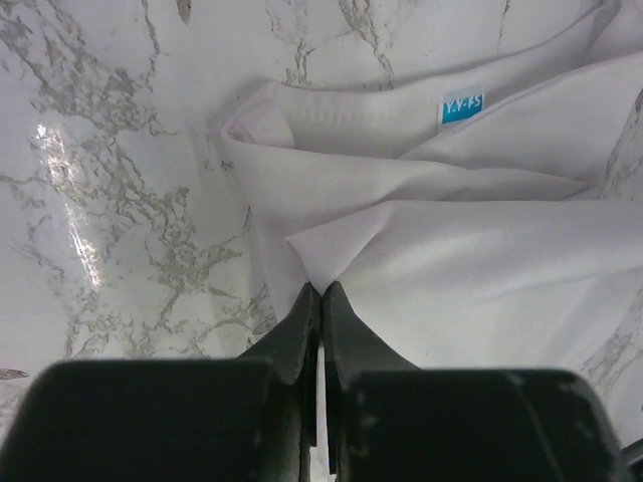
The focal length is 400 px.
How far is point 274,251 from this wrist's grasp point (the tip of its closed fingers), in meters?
0.029

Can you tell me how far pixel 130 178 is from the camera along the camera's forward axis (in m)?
0.139

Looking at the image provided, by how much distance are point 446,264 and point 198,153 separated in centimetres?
10.9

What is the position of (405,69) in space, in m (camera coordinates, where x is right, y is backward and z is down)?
(0.033, -0.163, -0.072)

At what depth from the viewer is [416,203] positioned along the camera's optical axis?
0.167 meters

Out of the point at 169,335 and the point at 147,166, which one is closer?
the point at 147,166

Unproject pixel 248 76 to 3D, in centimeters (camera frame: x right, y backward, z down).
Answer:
(-2.8, -14.1, -6.0)

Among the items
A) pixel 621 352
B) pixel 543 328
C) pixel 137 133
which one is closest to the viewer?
pixel 137 133

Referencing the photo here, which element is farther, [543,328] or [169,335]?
[543,328]

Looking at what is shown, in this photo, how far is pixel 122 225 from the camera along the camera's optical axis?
14.4 cm

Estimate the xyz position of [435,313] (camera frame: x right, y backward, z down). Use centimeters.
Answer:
(4.9, -17.9, 3.2)

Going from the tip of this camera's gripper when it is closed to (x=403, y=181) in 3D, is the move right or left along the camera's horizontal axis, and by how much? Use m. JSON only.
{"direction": "right", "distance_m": 0.034}

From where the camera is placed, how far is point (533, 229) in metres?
0.174

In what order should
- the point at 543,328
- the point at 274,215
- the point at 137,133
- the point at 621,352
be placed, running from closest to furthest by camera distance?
1. the point at 137,133
2. the point at 274,215
3. the point at 543,328
4. the point at 621,352

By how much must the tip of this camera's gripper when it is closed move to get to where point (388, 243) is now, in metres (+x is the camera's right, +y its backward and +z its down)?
(0.026, -0.010, -0.018)

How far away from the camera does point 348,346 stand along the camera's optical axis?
0.086m

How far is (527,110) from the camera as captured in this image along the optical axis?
7.33 inches

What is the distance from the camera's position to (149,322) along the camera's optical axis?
0.532ft

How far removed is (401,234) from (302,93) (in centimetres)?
6.7

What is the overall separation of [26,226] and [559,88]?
0.751 ft

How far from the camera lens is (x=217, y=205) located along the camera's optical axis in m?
0.155

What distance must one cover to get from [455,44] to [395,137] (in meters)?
0.047

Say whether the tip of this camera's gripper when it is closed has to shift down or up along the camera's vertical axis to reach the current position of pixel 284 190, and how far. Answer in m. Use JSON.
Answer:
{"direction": "up", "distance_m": 0.039}

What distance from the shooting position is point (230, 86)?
0.140 metres

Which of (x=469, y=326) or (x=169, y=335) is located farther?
(x=469, y=326)

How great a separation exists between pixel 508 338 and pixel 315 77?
185mm

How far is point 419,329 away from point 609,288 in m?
0.159
